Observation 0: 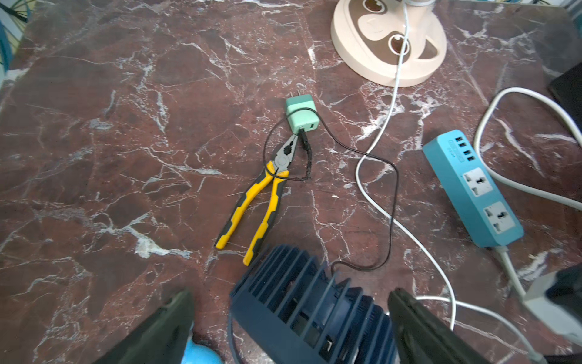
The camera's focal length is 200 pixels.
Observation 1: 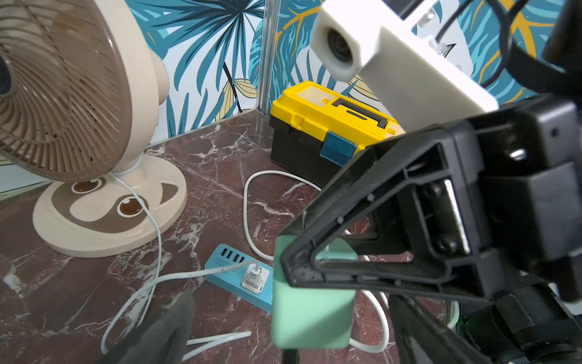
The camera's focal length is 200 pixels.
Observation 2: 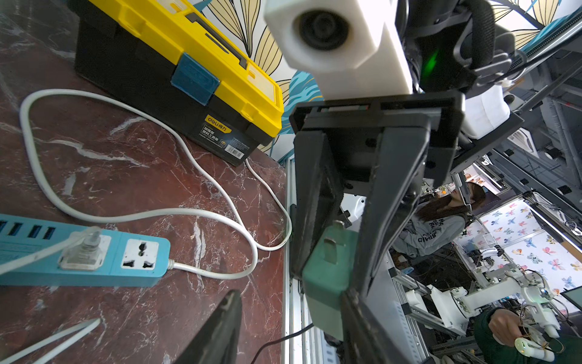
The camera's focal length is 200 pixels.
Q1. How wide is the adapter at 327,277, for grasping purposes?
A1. about 2.3 centimeters

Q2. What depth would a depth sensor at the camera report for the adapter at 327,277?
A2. about 10.0 centimeters

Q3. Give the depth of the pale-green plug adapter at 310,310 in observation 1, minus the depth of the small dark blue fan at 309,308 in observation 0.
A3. -4.0 centimeters

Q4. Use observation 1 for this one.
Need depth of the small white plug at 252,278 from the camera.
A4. about 31.2 centimeters

